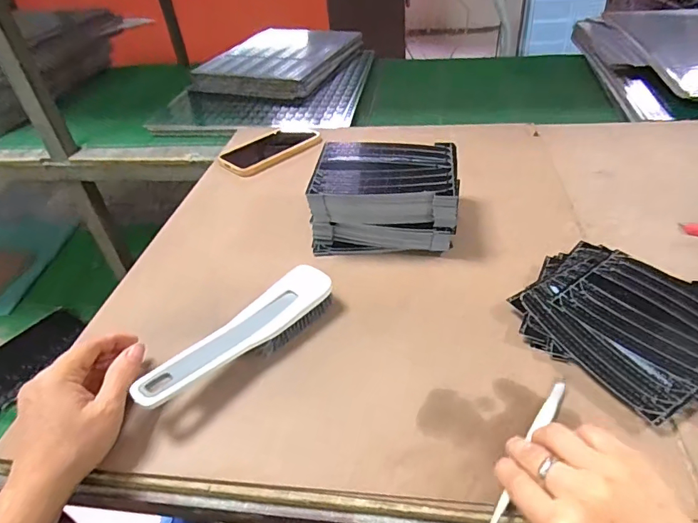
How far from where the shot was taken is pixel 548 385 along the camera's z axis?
377mm

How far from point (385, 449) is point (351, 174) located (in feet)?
0.943

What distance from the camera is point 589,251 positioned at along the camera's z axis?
490 mm

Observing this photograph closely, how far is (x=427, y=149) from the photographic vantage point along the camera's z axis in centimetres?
54.9

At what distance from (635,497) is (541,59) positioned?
3.473 ft

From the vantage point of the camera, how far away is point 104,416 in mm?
336

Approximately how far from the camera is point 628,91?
0.915 metres

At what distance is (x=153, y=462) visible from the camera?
0.360 m

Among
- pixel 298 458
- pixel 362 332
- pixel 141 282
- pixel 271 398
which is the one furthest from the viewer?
pixel 141 282

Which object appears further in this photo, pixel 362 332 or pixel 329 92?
pixel 329 92

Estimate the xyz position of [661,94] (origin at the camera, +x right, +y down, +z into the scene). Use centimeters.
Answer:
(60.0, -32.1, 85.4)

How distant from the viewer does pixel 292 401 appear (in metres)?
0.386

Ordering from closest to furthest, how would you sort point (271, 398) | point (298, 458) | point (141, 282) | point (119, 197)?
point (298, 458), point (271, 398), point (141, 282), point (119, 197)

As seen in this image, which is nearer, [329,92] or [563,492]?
[563,492]

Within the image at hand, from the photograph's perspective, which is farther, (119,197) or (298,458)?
(119,197)

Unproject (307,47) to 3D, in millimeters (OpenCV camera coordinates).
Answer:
(-104, -546, 1175)

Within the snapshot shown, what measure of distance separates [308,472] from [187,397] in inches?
5.06

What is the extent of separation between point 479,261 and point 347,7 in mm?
1599

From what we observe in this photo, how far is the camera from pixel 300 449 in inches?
13.92

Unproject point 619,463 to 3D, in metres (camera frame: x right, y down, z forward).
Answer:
(0.157, 0.118, 0.260)

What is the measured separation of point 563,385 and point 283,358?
0.242 m

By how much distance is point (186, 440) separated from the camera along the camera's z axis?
1.217 ft

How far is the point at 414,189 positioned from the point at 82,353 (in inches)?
12.89
